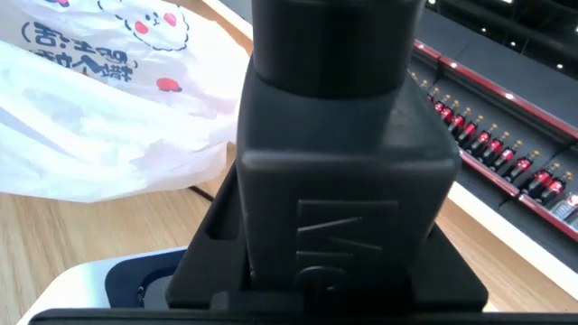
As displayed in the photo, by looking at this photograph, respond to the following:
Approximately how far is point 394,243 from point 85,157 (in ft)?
0.476

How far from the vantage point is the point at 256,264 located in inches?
2.59

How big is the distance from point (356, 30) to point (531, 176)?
78.95 inches

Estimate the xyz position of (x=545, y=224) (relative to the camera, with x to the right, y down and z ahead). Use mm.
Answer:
(1382, 329, 1582)

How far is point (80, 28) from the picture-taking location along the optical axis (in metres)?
0.286

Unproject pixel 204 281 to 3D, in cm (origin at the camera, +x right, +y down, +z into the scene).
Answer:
(-1.9, 2.7, 6.7)

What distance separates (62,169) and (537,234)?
6.911 feet

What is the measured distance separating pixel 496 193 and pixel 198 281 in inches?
81.71

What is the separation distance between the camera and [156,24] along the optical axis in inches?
11.51

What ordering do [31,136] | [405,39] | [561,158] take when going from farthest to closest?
[561,158] → [31,136] → [405,39]

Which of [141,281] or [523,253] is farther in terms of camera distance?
[523,253]

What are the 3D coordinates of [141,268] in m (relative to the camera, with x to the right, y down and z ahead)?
(-0.048, 0.034, 0.096)

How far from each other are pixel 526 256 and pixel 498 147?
5.368 ft

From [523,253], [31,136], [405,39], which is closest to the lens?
[405,39]

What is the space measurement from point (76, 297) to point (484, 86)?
2.072 m

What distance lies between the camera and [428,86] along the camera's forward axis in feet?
6.744

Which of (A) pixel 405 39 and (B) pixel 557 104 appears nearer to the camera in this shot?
(A) pixel 405 39

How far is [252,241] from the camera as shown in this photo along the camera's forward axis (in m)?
0.061

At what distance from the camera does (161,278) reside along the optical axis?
9.8 cm

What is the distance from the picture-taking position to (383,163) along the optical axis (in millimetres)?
50

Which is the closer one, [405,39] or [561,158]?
[405,39]

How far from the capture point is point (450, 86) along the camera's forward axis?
1936 mm

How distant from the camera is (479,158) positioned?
1.686 metres
